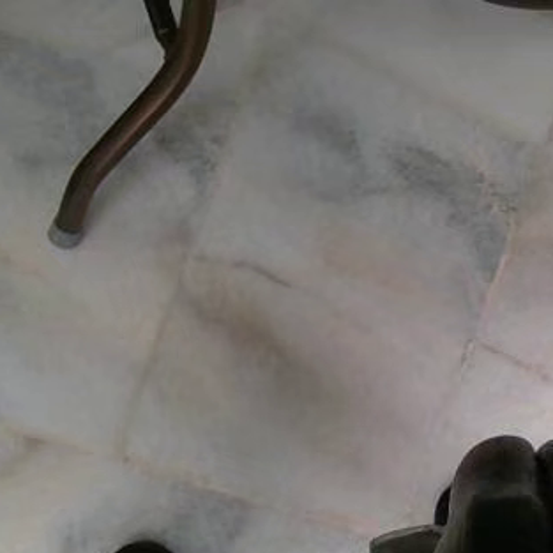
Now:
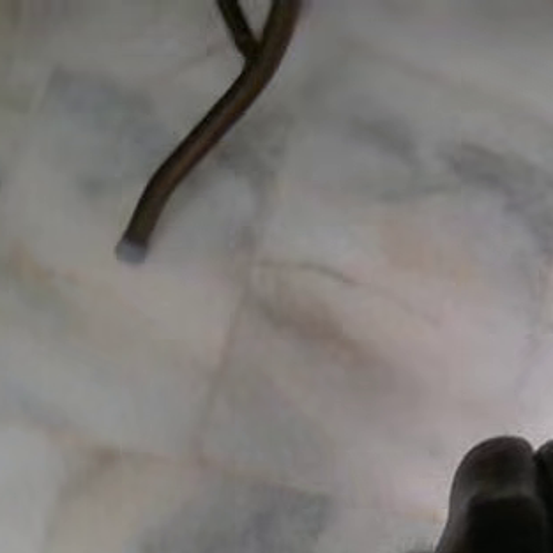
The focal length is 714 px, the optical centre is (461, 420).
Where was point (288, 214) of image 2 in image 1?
[226, 208]
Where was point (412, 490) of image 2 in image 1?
[330, 503]
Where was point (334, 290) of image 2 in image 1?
[267, 292]
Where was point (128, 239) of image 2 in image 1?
[59, 224]
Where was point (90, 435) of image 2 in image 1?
[17, 421]
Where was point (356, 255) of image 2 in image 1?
[291, 257]
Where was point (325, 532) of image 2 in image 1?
[242, 538]
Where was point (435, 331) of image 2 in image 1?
[366, 343]
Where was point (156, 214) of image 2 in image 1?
[85, 203]
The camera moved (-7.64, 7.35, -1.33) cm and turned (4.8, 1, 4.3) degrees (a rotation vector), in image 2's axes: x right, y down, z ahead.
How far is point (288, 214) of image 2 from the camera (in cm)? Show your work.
Match in image 1: (226, 208)
Lens distortion: small
Corrected for the turn = (226, 208) rotated by (-4.8, -1, -4.3) degrees = (204, 289)
Shift in x = 204 - 288 = -84 px
Pixels from centre = 204 - 461 = -257 px
Depth = (focal length * move right - pixels from centre * move ahead) / shift = (714 * (-7.64) - (-257) * (-1.33)) / (-84) = (-5454.96 - 341.81) / (-84) = -5796.77 / (-84) = 69.0 cm
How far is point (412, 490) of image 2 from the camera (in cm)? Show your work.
Match in image 1: (330, 503)
Lens distortion: small
Corrected for the turn = (330, 503) rotated by (-4.8, -1, -4.3) degrees = (324, 575)
Shift in x = 324 - 412 = -88 px
Pixels from centre = 324 - 461 = -137 px
Depth = (focal length * move right - pixels from centre * move ahead) / shift = (714 * (-7.64) - (-137) * (-1.33)) / (-88) = (-5454.96 - 182.21) / (-88) = -5637.17 / (-88) = 64.1 cm
